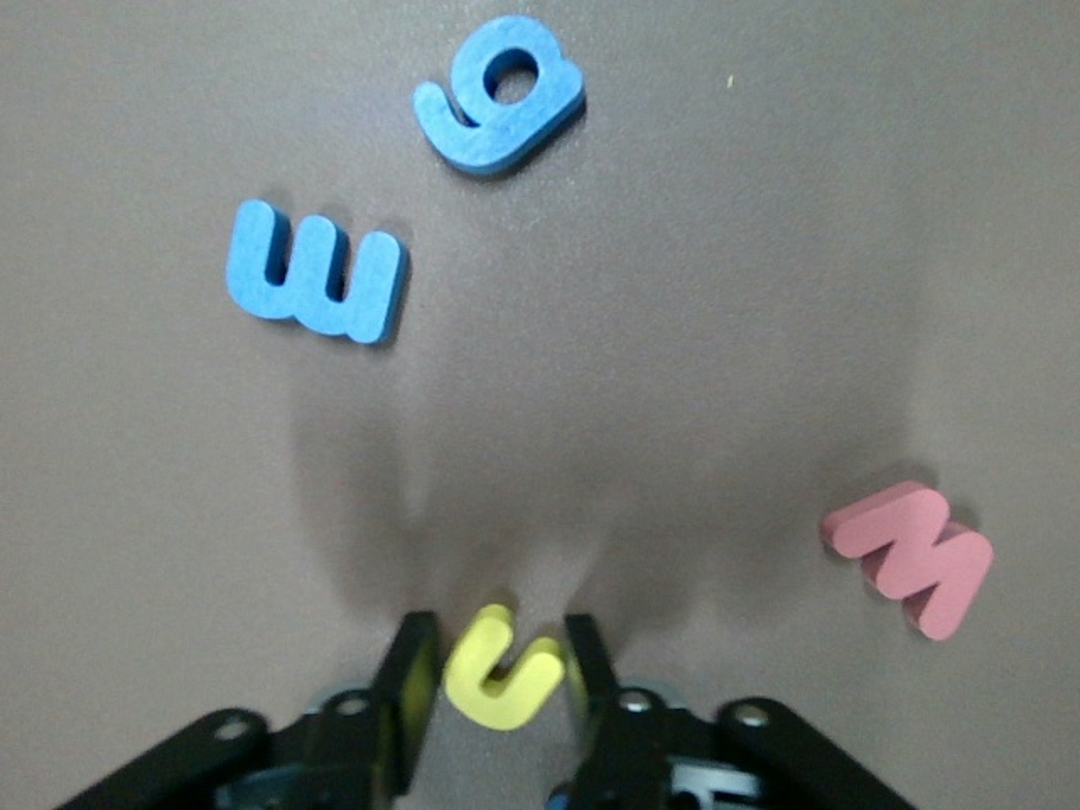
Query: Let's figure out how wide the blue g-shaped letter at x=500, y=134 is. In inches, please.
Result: My estimate is 1.3in.
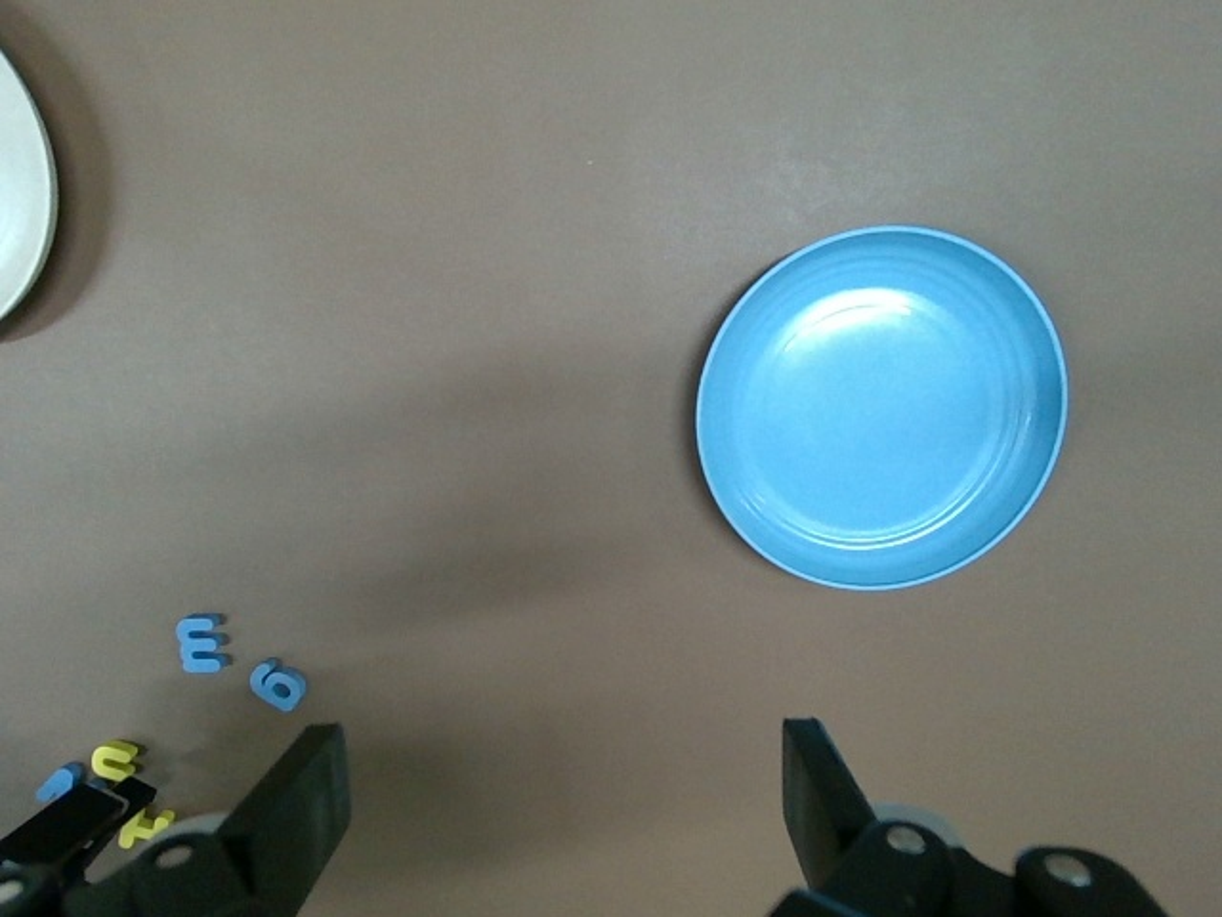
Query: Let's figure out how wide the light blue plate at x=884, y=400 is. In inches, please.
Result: My estimate is 7.8in.
